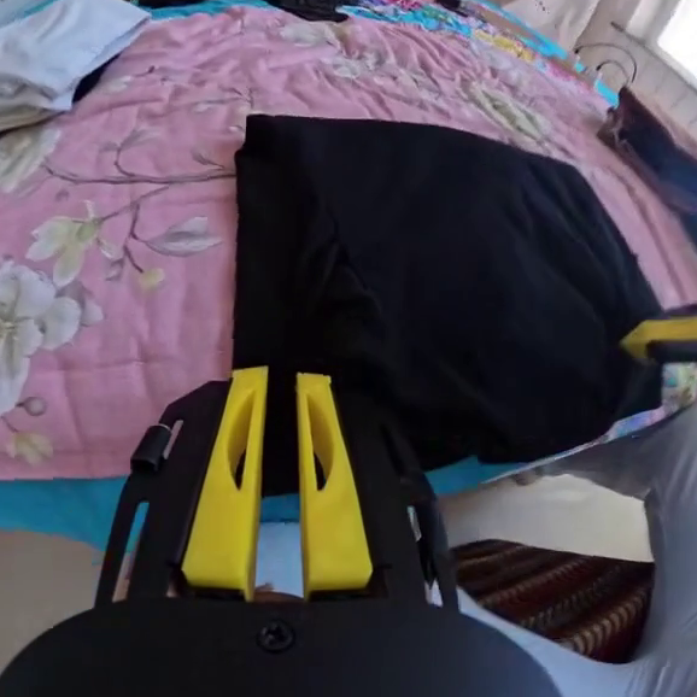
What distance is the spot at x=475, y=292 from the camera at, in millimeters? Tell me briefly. The estimated depth of the spot at x=475, y=292 from the camera is 261 mm.
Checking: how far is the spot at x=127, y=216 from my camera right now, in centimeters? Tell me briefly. The camera sees the spot at x=127, y=216 at a depth of 22.4 cm.
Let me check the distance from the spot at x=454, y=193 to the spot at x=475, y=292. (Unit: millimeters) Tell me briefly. The Euclidean distance from the spot at x=454, y=193 to the spot at x=475, y=292 measures 102 mm.
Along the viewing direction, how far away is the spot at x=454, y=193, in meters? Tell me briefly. In camera coordinates, the spot at x=454, y=193 has a depth of 0.292 m.
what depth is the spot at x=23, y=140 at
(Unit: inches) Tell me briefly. The range from the camera to the spot at x=23, y=140 is 10.0 in.
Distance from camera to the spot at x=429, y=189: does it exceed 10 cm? Yes
